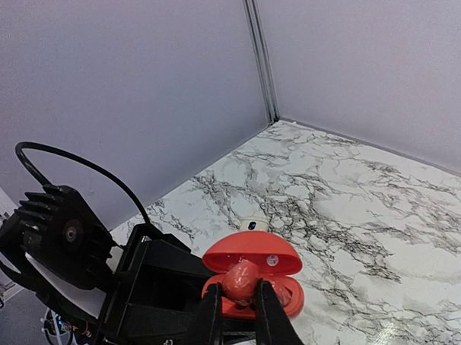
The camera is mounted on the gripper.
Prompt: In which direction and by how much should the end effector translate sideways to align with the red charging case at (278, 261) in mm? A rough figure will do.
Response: Right: 18 mm

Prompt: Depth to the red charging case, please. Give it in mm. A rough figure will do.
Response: ~115 mm

